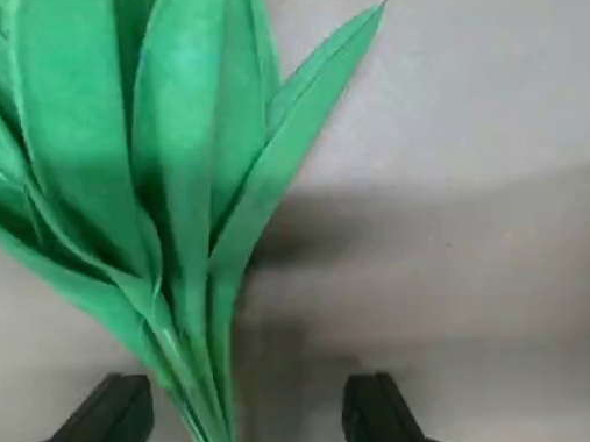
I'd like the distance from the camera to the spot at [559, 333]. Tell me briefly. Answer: 17.9cm.
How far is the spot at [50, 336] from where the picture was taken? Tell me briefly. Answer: The spot at [50, 336] sits about 17.5cm away.
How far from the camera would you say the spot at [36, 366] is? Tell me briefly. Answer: Looks like 17.6cm.
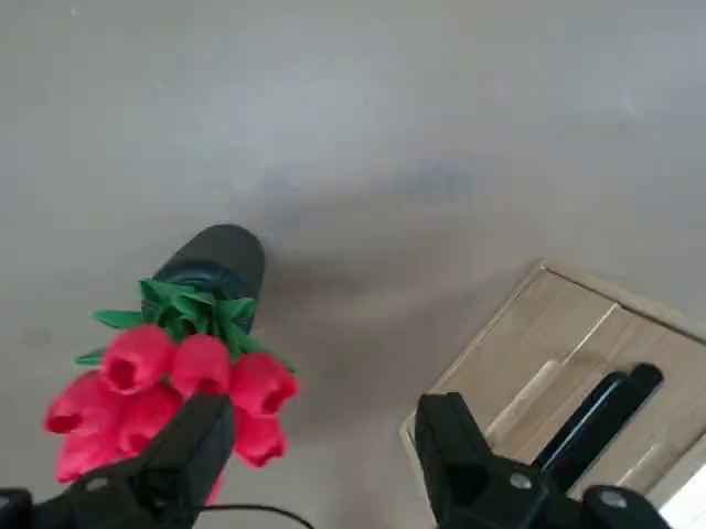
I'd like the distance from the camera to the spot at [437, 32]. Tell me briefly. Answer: 51.6cm.
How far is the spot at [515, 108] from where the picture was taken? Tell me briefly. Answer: The spot at [515, 108] sits about 55.4cm away.
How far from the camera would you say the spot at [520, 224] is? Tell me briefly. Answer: Looks like 59.7cm.
